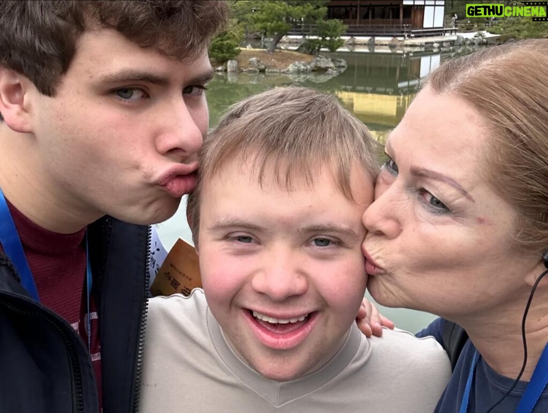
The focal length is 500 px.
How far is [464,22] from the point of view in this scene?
28.0m

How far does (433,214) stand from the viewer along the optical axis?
102 centimetres

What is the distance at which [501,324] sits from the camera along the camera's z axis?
110 cm

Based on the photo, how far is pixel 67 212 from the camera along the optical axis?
1.30 metres

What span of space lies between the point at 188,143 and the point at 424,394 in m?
0.86

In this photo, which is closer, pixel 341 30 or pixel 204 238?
pixel 204 238

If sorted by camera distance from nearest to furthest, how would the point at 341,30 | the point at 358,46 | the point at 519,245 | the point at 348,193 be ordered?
1. the point at 519,245
2. the point at 348,193
3. the point at 341,30
4. the point at 358,46

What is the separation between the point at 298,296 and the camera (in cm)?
110

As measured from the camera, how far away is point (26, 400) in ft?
3.62

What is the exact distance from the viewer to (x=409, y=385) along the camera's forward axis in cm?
127

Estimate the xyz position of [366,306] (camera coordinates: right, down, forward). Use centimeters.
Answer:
(28, 30, 150)

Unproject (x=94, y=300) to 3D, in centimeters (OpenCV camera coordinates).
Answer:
(-50, 26, 138)

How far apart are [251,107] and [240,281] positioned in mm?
469

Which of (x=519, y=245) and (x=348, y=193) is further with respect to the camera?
(x=348, y=193)

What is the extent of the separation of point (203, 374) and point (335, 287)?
0.44m

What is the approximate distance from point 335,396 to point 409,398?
0.63ft

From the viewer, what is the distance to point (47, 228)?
1.30 metres

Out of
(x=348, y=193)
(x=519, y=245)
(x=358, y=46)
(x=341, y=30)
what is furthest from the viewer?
(x=358, y=46)

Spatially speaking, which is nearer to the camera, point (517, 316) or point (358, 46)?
point (517, 316)

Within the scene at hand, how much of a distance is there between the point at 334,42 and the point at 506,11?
999cm

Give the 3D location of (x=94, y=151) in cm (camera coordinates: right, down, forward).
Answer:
(-41, -13, 115)

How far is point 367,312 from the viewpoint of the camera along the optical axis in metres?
1.47

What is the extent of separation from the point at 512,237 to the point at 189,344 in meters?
0.84
